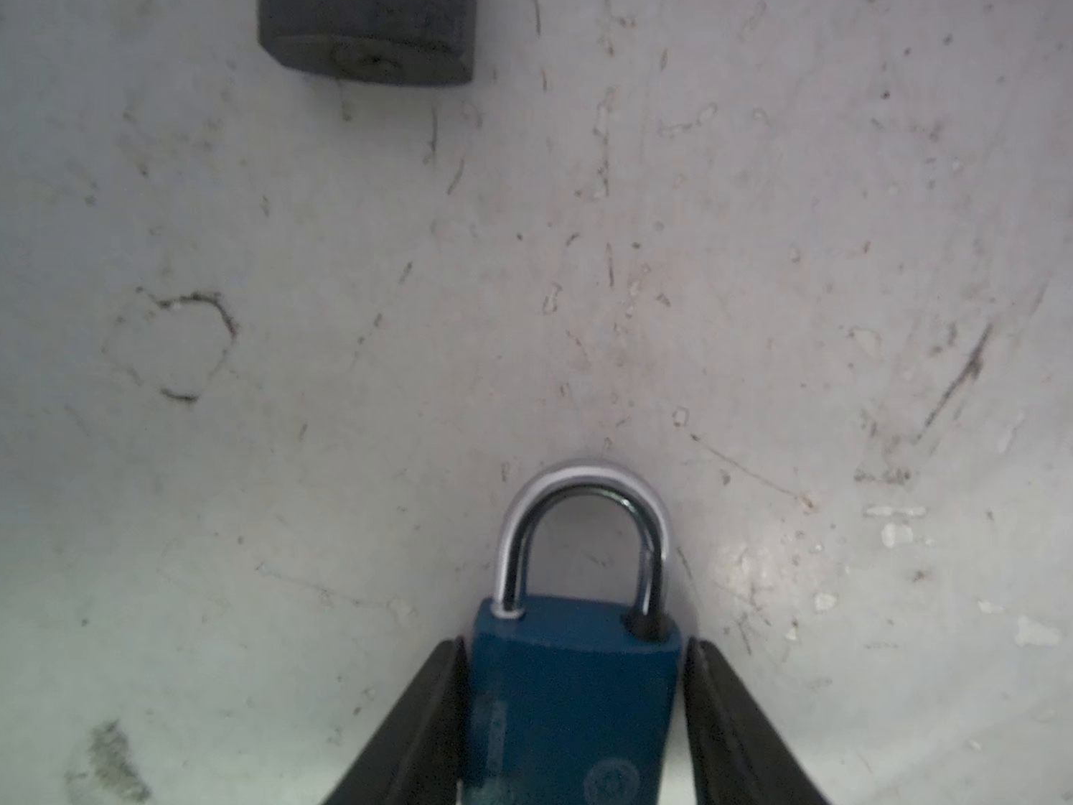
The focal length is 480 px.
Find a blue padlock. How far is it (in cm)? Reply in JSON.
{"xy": [575, 664], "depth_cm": 8.2}
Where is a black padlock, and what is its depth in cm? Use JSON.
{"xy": [374, 27], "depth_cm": 7.3}
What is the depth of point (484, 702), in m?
0.084
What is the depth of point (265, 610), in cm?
9.7
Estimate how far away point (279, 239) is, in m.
0.087
